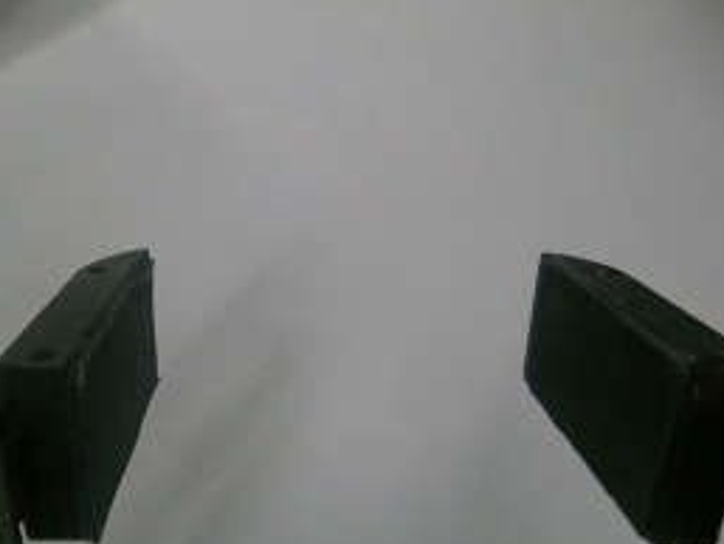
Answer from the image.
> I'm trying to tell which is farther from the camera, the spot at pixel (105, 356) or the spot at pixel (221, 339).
spot at pixel (221, 339)
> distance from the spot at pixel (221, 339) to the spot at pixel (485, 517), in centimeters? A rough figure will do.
8
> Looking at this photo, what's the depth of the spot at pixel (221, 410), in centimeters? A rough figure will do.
16
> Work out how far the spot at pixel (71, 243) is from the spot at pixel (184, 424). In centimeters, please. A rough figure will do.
6
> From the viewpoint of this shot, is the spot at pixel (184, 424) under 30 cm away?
Yep.
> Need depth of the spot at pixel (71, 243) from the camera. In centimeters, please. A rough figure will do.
16
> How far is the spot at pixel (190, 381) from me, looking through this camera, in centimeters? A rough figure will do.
16
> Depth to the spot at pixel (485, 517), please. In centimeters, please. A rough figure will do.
16
